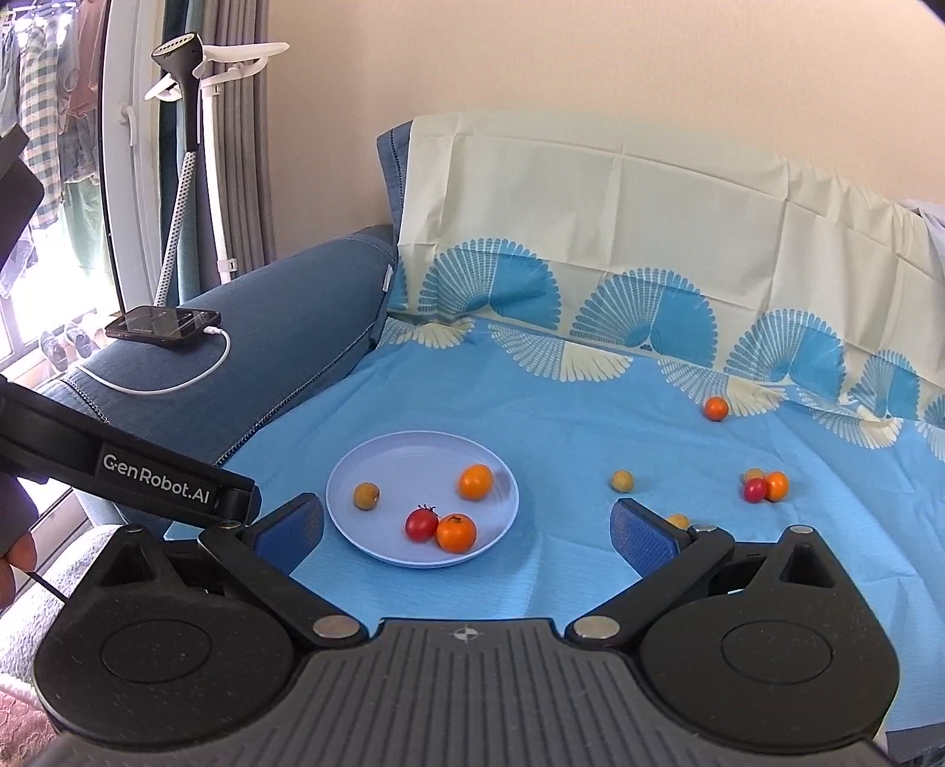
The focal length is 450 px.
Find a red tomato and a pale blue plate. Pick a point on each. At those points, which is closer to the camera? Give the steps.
Red tomato: pixel (421, 525), depth ≈ 39.9 cm
Pale blue plate: pixel (414, 469), depth ≈ 48.9 cm
Compare the depths: 39.9 < 48.9
Closer to the camera: red tomato
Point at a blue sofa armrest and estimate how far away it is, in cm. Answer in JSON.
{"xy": [303, 318], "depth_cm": 57.7}
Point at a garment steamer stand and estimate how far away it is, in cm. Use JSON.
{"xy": [178, 81], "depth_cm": 55.7}
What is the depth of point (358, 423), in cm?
55.9
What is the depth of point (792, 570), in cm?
7.2
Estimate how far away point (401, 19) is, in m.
0.715
